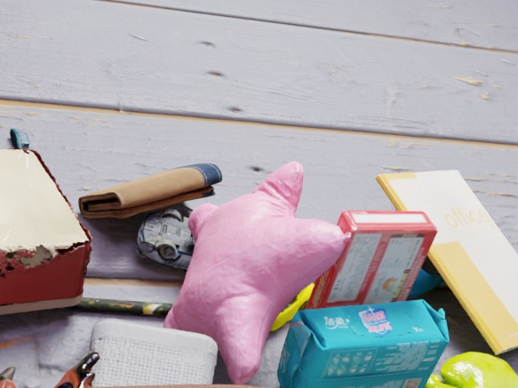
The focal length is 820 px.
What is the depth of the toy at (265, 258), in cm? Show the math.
Endpoints: (302, 164), (182, 330)
Actual size: about 16.1 cm
Size in the image = sqrt((302 - 182)^2 + (330 - 164)^2) = 205 px
Depth = focal length * actual size / size in the image = 820 * 16.1 / 205 = 64.4 cm
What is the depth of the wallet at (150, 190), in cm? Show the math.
Endpoints: (79, 211), (221, 174)
Actual size: about 14.0 cm
Size in the image = sqrt((221 - 79)^2 + (211 - 174)^2) = 147 px
Depth = focal length * actual size / size in the image = 820 * 14.0 / 147 = 78.1 cm
